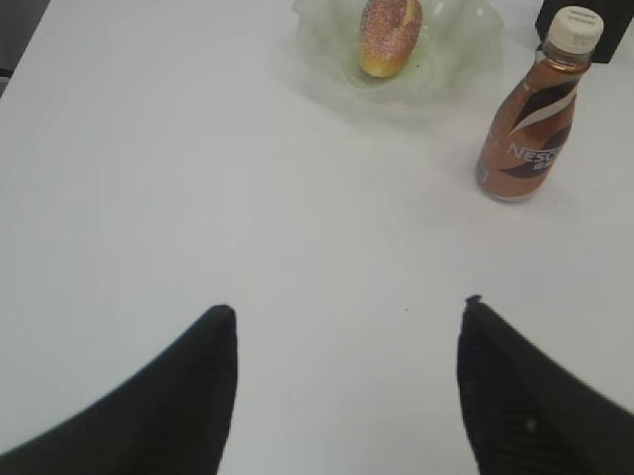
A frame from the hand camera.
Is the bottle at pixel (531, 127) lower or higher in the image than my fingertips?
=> higher
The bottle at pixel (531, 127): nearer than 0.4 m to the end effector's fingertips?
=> yes
